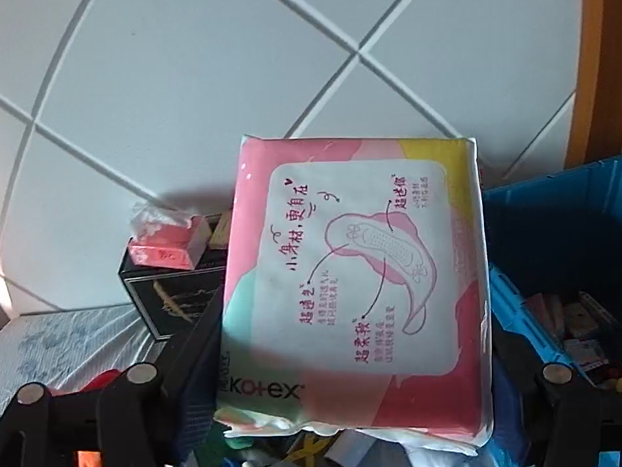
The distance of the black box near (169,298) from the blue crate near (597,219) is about 747 mm.
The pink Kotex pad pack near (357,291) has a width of 64 mm.
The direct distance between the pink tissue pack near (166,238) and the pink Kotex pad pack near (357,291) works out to 573 mm.
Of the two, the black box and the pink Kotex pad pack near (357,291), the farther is the black box.
